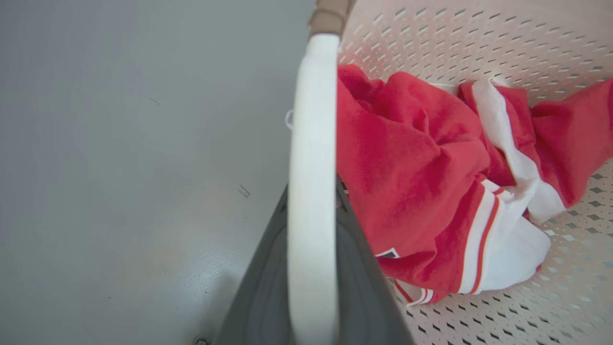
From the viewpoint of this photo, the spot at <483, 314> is 19.1 cm away.
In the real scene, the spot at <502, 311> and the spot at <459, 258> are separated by 9.6 cm, point to point.
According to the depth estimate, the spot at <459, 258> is 15.7 cm from the camera.
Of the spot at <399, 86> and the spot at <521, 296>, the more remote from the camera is the spot at <521, 296>.
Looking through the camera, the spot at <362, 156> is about 11.6 cm away.
